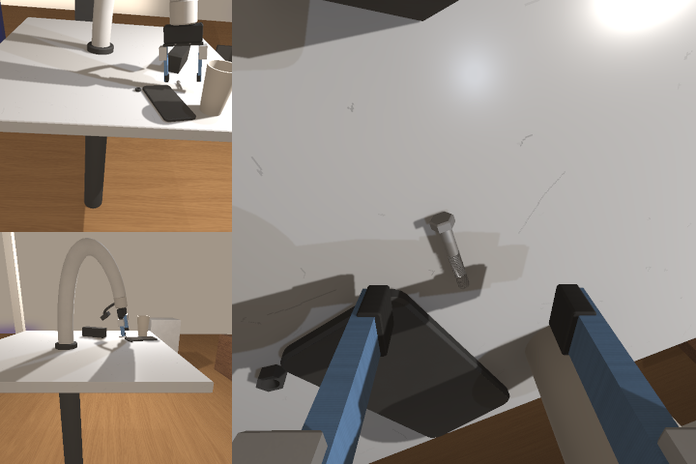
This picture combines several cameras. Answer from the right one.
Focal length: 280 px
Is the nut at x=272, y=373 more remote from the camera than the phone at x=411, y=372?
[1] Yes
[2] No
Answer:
2
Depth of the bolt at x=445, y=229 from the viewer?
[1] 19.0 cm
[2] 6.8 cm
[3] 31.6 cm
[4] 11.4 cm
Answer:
4
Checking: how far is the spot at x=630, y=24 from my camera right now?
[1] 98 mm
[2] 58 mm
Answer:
1
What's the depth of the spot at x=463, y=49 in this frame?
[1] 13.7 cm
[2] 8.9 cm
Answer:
2
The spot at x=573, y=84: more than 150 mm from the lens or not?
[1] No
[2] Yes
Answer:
1
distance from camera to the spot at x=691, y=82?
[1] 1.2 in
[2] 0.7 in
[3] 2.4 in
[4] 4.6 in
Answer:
4
